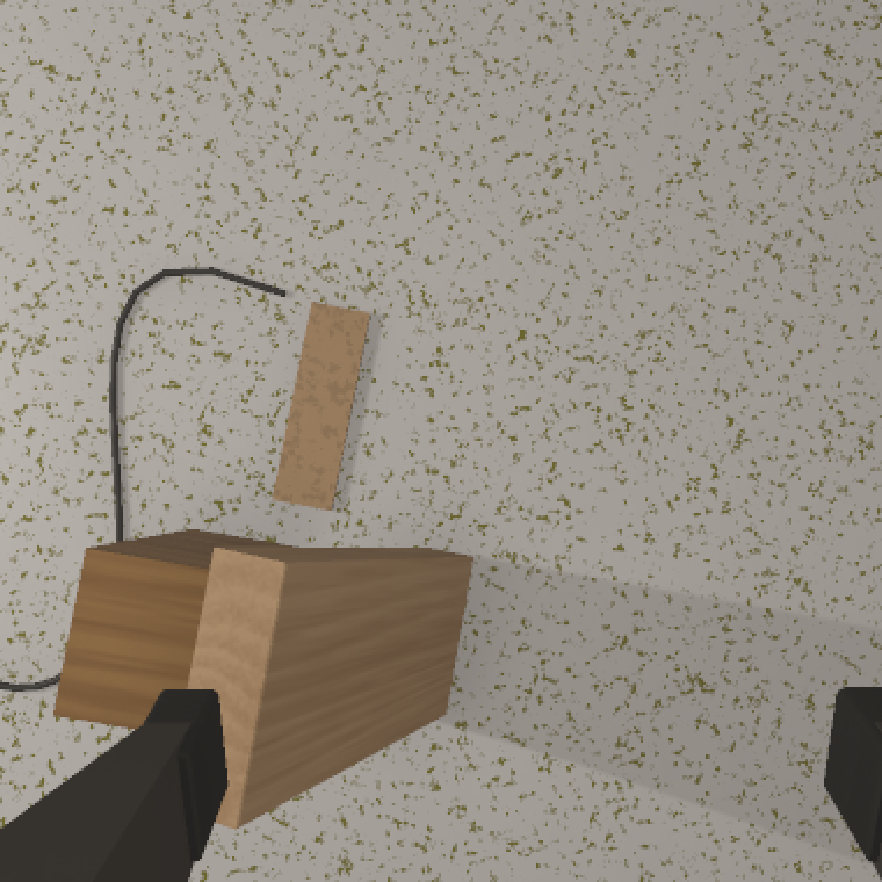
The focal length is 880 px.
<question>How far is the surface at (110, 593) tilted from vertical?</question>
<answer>90°</answer>
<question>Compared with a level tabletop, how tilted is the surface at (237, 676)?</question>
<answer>21°</answer>
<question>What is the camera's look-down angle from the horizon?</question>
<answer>86°</answer>
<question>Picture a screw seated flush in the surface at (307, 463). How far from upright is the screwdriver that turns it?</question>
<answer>0°</answer>
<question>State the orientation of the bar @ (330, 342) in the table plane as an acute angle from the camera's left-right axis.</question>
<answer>79°</answer>
